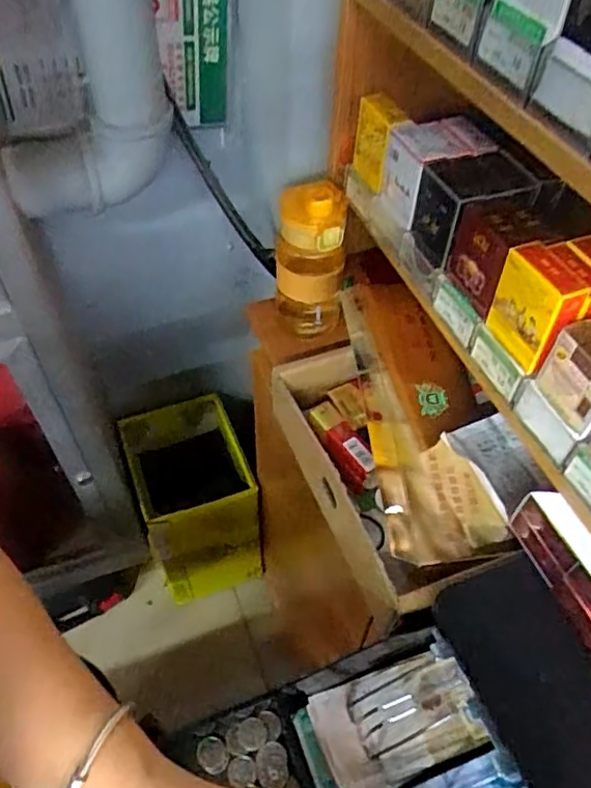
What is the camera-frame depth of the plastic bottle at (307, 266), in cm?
67.9
